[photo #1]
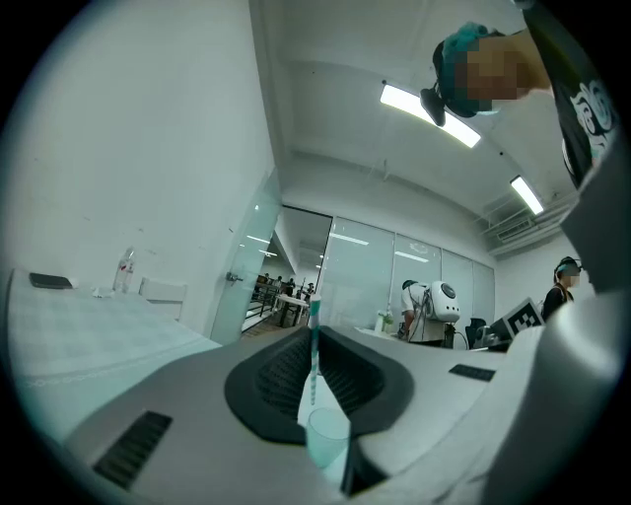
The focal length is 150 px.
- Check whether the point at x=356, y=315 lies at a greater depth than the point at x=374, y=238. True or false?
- False.
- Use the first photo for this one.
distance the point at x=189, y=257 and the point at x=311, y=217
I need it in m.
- 1.97 meters.
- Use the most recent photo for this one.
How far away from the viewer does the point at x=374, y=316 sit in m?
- 1.92 meters.
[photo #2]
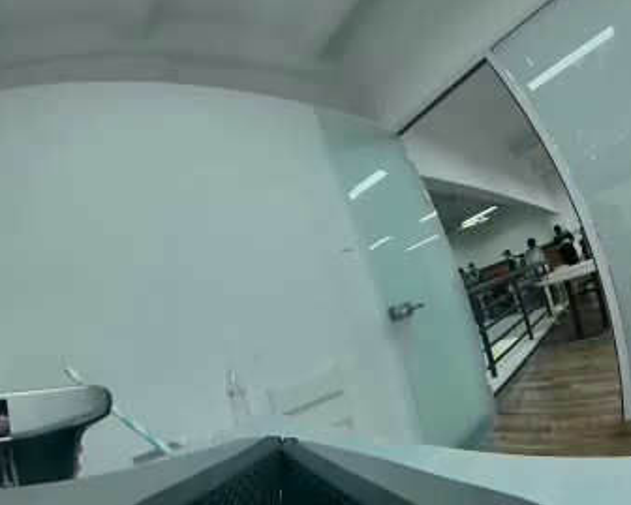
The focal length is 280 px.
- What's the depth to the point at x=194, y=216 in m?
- 1.12 meters.
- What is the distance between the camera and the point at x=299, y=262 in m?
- 1.31 meters.
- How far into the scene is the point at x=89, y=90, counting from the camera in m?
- 1.09 meters.
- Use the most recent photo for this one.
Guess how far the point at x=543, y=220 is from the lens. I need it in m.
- 3.56 meters.
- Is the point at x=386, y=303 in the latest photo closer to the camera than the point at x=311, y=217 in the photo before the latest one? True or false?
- True.
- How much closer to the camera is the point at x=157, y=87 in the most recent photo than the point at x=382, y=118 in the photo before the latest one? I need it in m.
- 0.24 meters.
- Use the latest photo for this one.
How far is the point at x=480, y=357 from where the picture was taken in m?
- 1.69 meters.
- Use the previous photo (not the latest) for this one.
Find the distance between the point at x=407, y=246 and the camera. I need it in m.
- 2.27 meters.
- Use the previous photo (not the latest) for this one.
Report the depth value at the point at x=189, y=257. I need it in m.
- 0.81 meters.
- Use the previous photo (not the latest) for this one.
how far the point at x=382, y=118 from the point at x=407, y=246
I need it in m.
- 1.99 meters.
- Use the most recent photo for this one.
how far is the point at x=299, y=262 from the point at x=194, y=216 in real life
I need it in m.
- 0.51 meters.
